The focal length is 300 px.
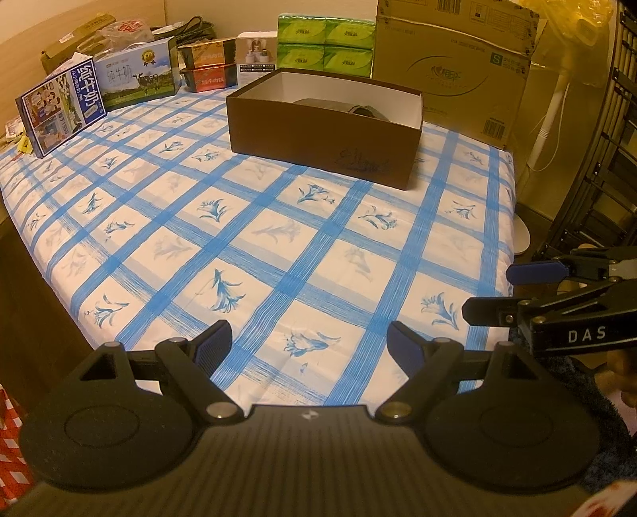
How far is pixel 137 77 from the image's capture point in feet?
2.406

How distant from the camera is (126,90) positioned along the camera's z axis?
29.53 inches

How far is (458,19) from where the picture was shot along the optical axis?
463mm

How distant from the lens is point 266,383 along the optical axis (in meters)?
0.271

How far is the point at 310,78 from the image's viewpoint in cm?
61.7

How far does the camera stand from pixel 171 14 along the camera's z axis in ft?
4.265

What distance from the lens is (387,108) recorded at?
0.612m

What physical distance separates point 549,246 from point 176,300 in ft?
4.159

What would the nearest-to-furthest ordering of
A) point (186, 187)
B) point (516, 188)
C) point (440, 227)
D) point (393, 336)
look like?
point (393, 336) < point (440, 227) < point (186, 187) < point (516, 188)

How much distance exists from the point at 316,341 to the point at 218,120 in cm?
59.4

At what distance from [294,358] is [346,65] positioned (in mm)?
750

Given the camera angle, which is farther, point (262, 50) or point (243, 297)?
point (262, 50)

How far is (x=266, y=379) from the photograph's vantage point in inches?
10.77

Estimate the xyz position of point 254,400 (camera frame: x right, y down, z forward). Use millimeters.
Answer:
(-53, 143, 258)

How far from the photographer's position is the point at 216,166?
0.517 m

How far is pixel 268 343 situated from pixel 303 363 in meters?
0.043

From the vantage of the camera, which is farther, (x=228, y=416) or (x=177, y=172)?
(x=177, y=172)

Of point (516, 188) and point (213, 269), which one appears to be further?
point (516, 188)

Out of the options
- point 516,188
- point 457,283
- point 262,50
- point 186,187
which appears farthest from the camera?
point 516,188

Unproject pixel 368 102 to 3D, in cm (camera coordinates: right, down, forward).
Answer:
(13.7, -34.7, 61.5)

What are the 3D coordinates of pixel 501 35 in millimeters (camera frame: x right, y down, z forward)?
(440, -498, 432)

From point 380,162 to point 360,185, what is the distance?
5.2 centimetres

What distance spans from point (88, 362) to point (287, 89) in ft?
2.403
